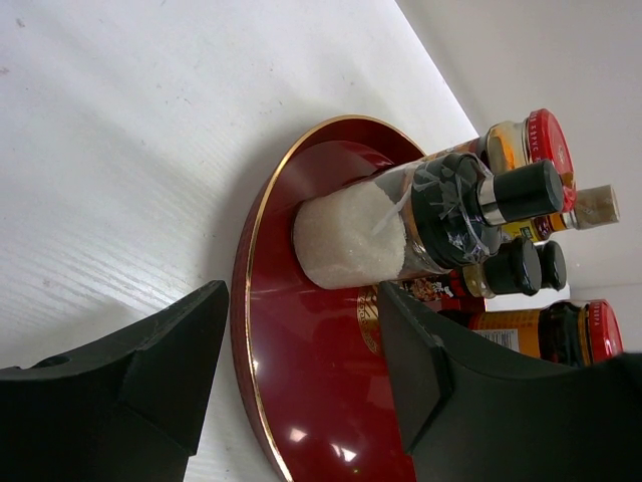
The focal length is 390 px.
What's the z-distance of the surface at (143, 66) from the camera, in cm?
20.0

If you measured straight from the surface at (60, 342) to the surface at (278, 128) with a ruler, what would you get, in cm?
17.9

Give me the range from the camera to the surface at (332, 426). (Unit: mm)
247

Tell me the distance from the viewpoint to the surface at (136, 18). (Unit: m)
0.202

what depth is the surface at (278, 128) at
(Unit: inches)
10.4

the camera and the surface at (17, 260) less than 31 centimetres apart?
Yep

